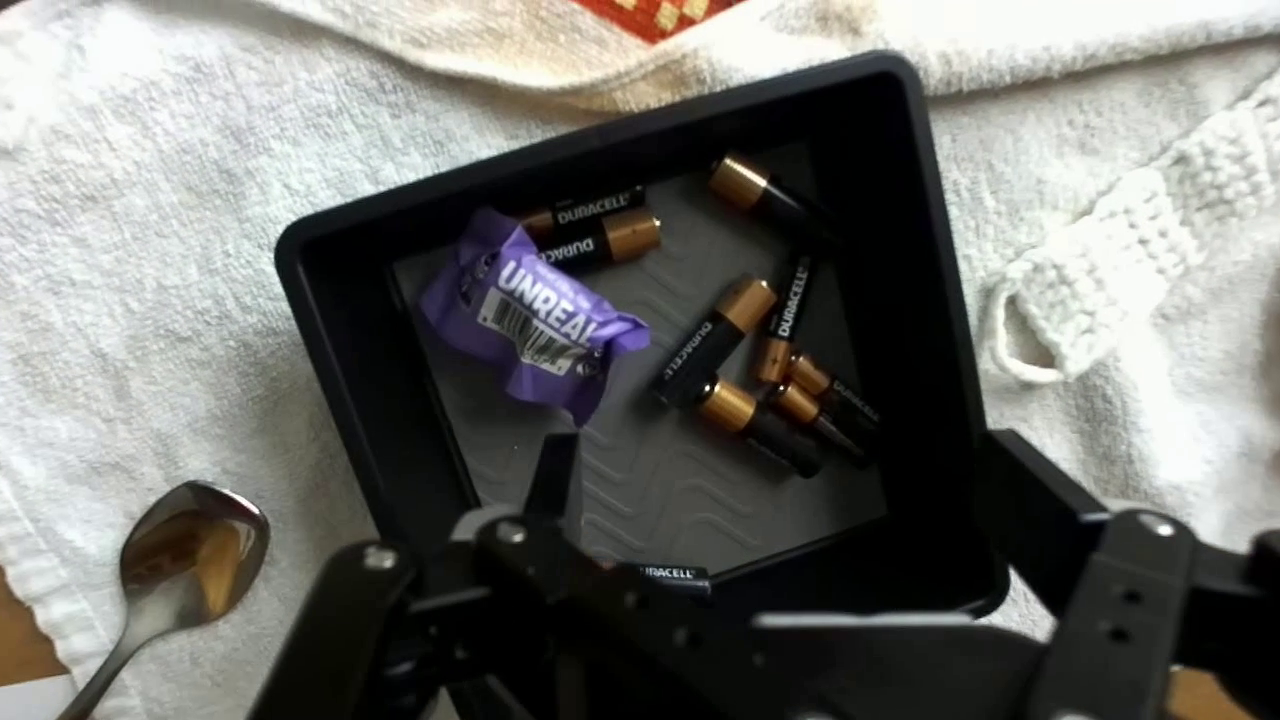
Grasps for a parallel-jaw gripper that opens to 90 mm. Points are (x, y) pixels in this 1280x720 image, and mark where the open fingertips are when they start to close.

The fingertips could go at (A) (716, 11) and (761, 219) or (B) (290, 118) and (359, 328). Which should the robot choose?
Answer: A

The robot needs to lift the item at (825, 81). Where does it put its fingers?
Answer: [[460, 408], [669, 262]]

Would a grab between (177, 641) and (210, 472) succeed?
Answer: No

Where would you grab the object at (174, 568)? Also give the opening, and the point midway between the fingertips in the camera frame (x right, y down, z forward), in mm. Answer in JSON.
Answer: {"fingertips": [[105, 507], [276, 607]], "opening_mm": 61, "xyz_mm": [-145, 63, 237]}

